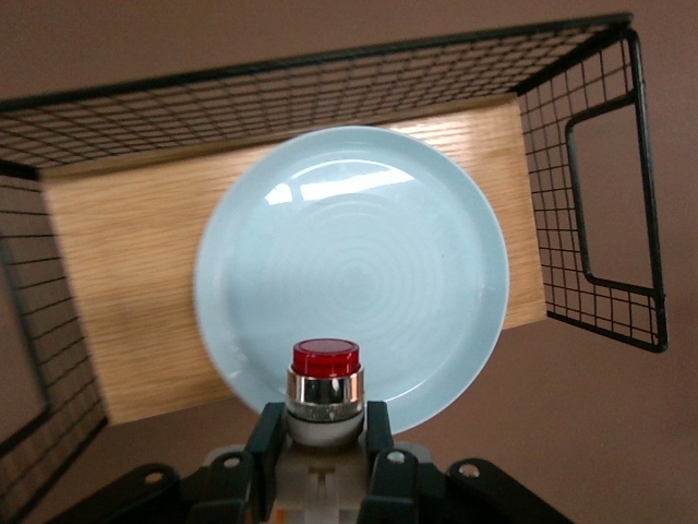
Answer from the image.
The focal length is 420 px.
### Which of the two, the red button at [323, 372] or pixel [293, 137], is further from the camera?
Pixel [293, 137].

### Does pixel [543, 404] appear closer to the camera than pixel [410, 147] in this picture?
No.

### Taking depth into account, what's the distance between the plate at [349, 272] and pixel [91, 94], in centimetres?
15.5 cm.

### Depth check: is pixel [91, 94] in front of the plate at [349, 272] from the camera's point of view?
Yes.

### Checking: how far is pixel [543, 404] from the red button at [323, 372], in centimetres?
46.3 cm.

